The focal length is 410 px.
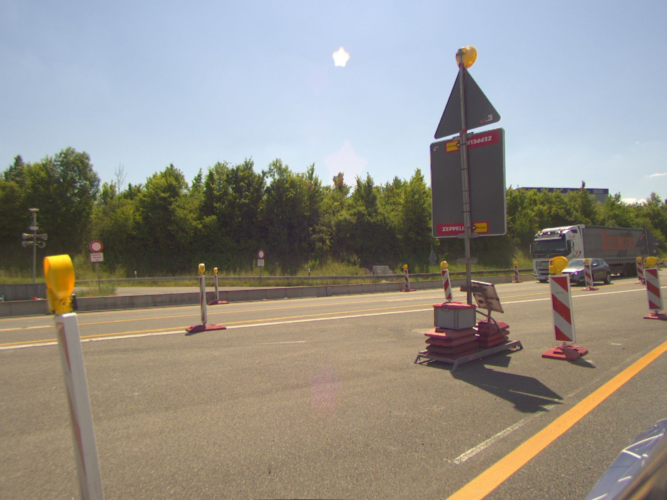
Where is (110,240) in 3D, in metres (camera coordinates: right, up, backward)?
(-21.83, 0.87, -38.99)

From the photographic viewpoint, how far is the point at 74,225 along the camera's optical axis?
39.5 m

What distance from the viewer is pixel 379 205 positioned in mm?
45674

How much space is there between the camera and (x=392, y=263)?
140ft

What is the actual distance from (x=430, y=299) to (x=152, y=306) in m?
11.4

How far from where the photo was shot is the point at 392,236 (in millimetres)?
44792

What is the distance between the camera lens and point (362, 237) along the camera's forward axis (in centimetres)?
4297

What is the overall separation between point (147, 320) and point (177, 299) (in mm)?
5895

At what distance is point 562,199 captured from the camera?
2550 inches

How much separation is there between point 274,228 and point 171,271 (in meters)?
10.6

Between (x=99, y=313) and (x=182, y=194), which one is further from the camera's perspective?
(x=182, y=194)

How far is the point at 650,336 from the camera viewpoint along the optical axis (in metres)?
8.20

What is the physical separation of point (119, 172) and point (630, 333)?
44.0 m

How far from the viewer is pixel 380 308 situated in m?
13.8

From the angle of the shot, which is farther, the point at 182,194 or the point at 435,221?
the point at 182,194

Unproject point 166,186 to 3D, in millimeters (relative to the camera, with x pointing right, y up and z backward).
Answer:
(-16969, 6221, -40864)

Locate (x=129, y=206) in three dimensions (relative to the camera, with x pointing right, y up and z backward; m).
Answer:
(-20.59, 4.16, -40.18)

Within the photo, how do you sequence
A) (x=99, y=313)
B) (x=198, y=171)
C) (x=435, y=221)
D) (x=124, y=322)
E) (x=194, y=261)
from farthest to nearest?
(x=198, y=171)
(x=194, y=261)
(x=99, y=313)
(x=124, y=322)
(x=435, y=221)

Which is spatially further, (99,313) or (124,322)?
(99,313)

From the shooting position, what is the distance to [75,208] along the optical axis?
1501 inches

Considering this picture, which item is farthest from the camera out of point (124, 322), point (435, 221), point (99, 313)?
point (99, 313)

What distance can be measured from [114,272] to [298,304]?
91.0 feet

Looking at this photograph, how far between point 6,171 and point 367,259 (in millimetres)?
36352
